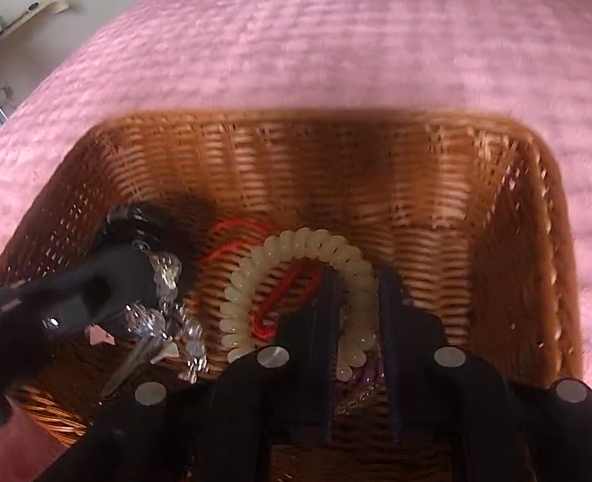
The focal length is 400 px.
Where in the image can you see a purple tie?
(369,373)

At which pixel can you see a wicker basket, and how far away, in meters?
(529,231), 0.138 meters

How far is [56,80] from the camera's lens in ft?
1.707

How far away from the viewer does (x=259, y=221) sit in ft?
0.776

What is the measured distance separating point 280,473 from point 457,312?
0.357 feet

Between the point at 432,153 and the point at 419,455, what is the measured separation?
0.142 meters

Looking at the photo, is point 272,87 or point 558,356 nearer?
point 558,356

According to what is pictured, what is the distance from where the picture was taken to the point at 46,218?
8.71 inches

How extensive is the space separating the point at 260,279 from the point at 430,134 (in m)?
0.111

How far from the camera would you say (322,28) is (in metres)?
0.385

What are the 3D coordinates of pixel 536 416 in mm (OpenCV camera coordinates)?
(46, 38, 64)

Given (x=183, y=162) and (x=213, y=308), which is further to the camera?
(x=183, y=162)

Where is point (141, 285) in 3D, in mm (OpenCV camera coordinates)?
(-51, 16, 123)

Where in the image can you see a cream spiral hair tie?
(296, 251)

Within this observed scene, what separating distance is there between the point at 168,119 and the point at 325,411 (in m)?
0.213

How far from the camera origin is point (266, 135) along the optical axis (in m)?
0.215

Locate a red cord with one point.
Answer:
(233,238)

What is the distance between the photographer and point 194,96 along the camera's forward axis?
0.354 meters

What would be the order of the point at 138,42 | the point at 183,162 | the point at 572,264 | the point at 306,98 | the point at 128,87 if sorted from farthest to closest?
the point at 138,42
the point at 128,87
the point at 306,98
the point at 183,162
the point at 572,264

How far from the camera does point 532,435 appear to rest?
6.4cm

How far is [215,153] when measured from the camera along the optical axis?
0.775 ft
